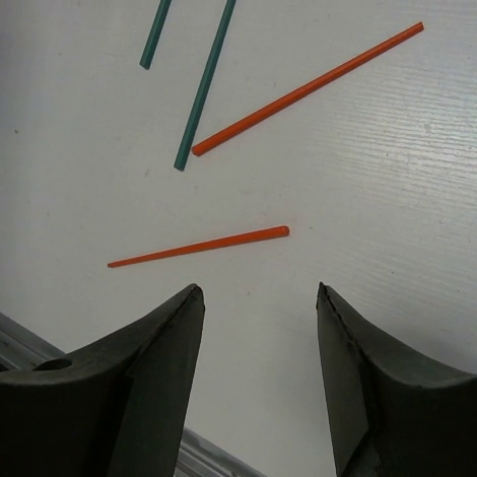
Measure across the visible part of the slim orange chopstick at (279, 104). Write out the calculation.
True span ~ 18.6 cm
Endpoints: (192, 153), (422, 24)
Span in the image = sqrt((422 - 192)**2 + (153 - 24)**2) = 264 px
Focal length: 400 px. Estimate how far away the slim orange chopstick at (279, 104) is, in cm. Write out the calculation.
Depth = focal length * true span / span in the image = 400 * 18.6 / 264 = 28.2 cm
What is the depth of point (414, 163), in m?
0.253
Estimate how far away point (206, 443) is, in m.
0.336
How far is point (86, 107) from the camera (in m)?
0.383
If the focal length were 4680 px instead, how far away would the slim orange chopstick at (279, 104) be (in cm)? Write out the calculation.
Depth = focal length * true span / span in the image = 4680 * 18.6 / 264 = 329.7 cm
